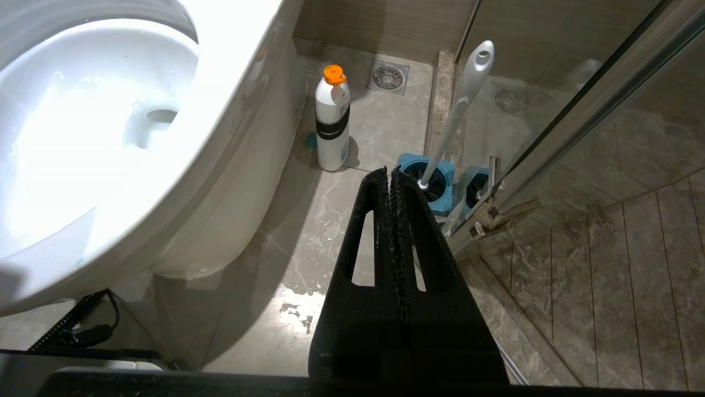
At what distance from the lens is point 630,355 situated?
640mm

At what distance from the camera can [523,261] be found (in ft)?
2.215

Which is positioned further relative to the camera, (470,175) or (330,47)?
(330,47)

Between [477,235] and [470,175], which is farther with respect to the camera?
[470,175]

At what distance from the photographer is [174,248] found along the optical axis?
17.02 inches

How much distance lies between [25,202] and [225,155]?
0.828 ft

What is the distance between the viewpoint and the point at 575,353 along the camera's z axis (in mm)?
626

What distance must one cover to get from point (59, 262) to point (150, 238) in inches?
2.84

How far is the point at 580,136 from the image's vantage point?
0.262m

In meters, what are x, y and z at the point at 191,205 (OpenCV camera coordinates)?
(-0.174, 0.006, 0.390)

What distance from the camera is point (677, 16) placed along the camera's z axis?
176 mm

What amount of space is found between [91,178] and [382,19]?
2.190 ft

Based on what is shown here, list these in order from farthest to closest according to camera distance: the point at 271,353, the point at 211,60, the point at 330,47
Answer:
the point at 330,47, the point at 271,353, the point at 211,60

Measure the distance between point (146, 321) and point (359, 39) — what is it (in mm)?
768

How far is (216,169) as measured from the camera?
0.405 m

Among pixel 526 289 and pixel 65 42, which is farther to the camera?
pixel 526 289

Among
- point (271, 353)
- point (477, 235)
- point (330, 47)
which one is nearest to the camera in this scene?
point (477, 235)

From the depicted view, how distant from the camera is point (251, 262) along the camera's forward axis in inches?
26.42

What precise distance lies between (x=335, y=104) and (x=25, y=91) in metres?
0.411

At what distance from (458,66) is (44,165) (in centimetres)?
78.9

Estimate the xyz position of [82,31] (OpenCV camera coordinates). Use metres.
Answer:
(-0.358, -0.226, 0.474)

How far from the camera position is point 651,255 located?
70.5 centimetres

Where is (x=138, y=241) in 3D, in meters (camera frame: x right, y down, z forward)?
(-0.195, 0.039, 0.327)
